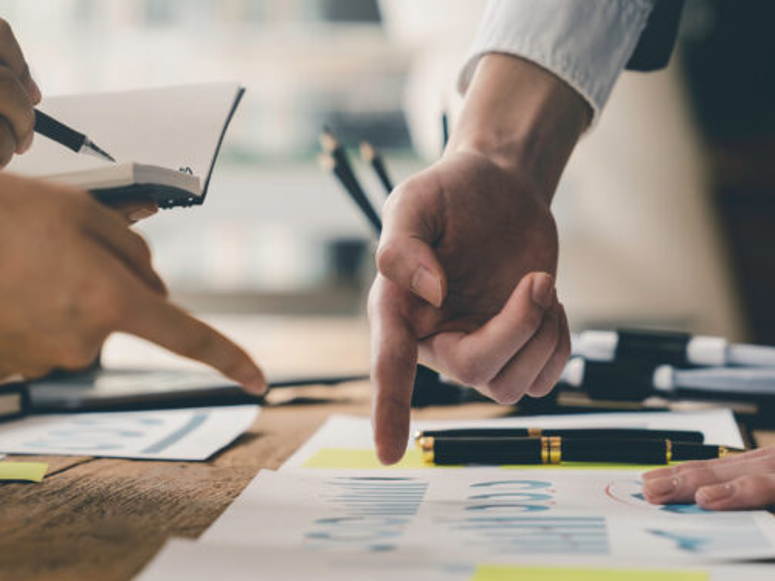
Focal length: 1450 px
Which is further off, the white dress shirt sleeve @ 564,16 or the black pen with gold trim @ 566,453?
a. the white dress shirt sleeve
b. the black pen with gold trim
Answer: a
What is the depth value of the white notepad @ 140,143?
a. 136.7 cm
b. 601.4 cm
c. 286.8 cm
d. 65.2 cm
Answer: d
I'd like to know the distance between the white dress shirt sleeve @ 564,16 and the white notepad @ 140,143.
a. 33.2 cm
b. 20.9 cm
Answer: b
